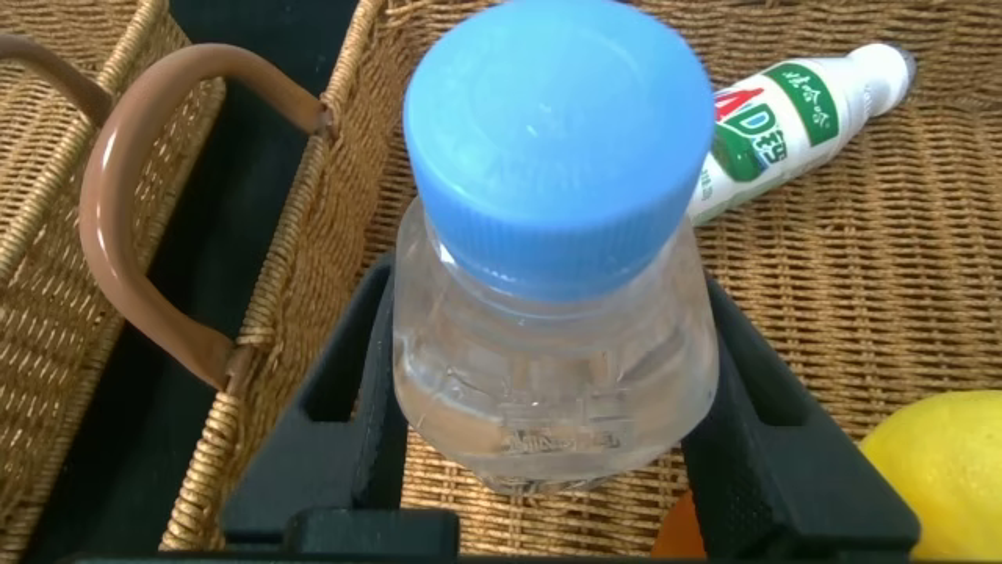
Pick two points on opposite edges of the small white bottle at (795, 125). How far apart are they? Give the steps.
Actual size ≈ 4.8 cm
Opposite edges: (767, 68), (816, 166)
Size in pixels = √((816 − 767)² + (166 − 68)²) = 110 px
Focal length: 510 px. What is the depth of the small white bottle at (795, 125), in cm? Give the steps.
Depth = focal length × actual size / size in pixels = 510 × 4.8 / 110 = 22.3 cm
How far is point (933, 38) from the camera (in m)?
0.240
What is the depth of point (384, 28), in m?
0.252
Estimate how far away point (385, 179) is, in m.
0.266
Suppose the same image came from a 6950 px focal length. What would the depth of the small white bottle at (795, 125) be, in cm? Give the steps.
Depth = focal length × actual size / size in pixels = 6950 × 4.8 / 110 = 303.3 cm
